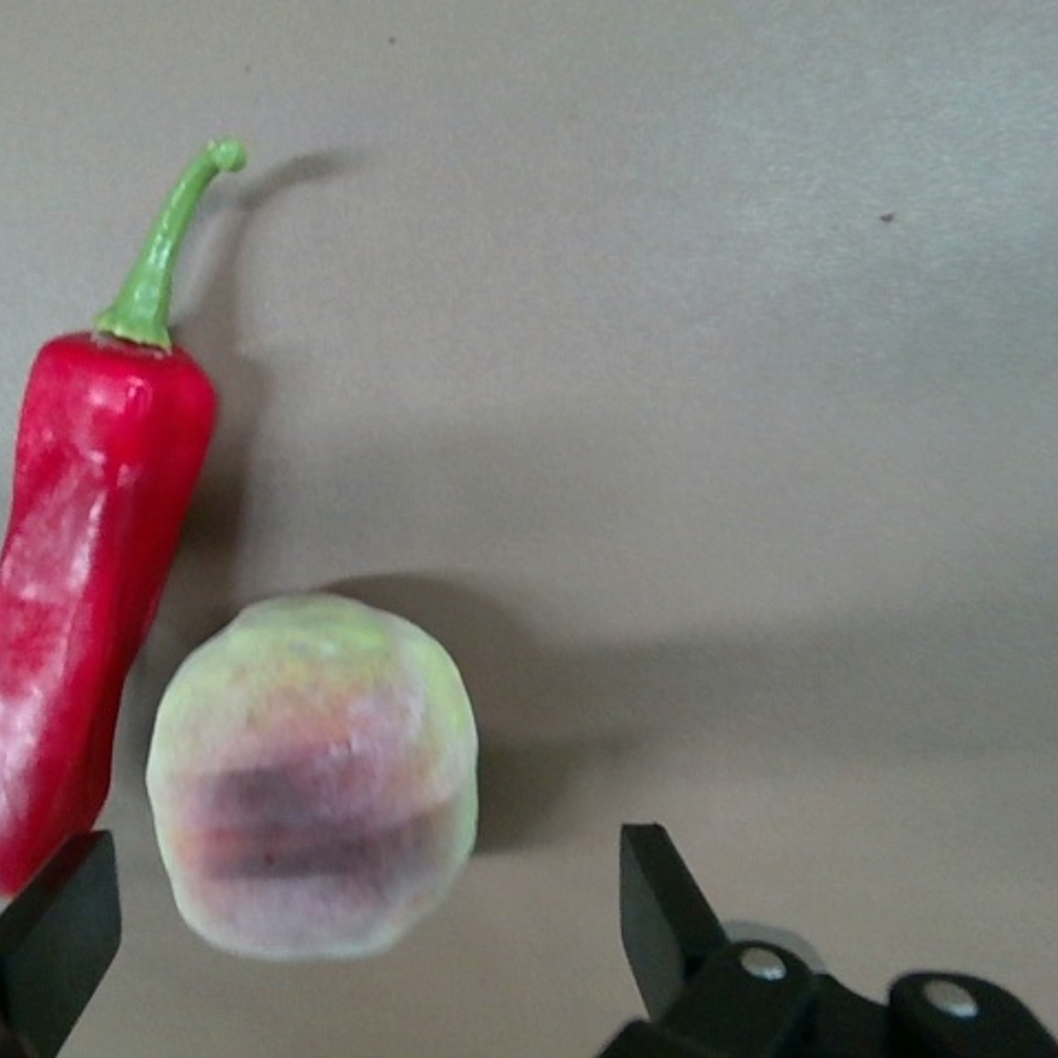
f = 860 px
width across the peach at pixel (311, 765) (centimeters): 6.6
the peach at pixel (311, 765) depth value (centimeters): 15.8
